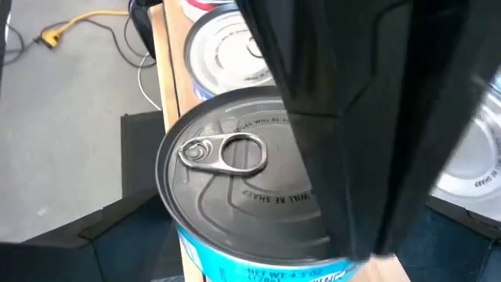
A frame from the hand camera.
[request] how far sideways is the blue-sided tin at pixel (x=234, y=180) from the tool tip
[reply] 0.7 in left
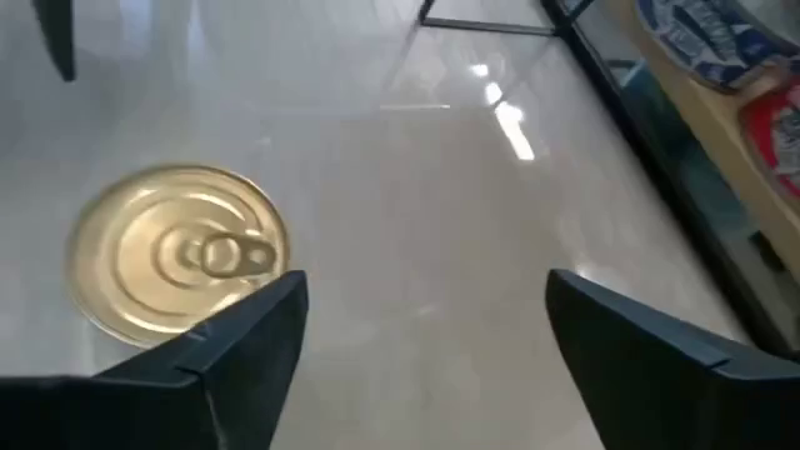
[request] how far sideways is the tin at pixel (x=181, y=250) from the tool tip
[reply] 4.2 in left
